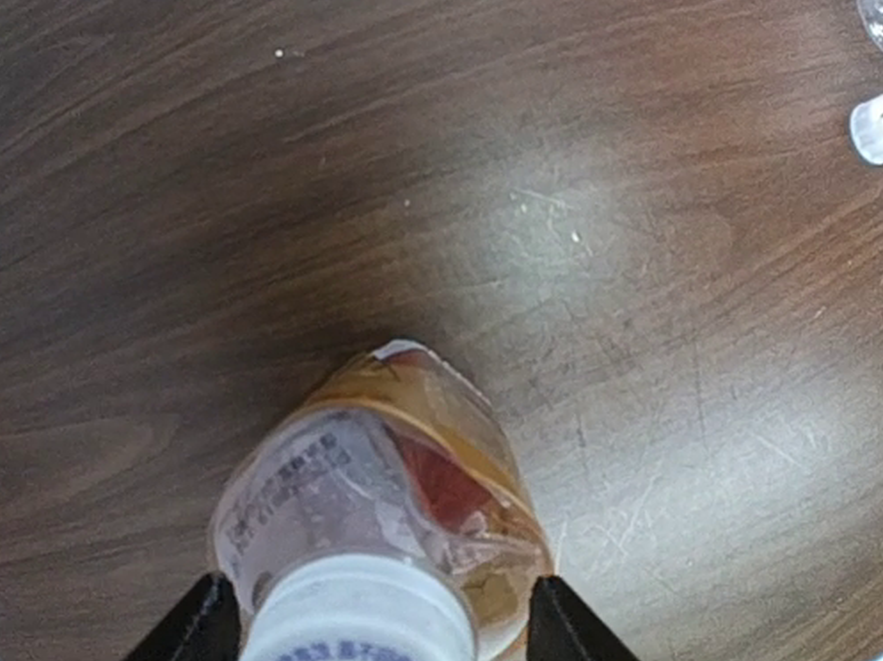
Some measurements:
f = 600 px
Question: What left-right shift would put the TCP in line with the white cap at column 357, row 629? Report lengths in cm.
Answer: Left by 0.3 cm

Question: How far left or right, up or down, and forward or back must the fingertips move to reach the bottle at column 379, row 541? Report lengths in cm.
Answer: Left by 0.1 cm, then up by 1.5 cm, then forward by 0.2 cm

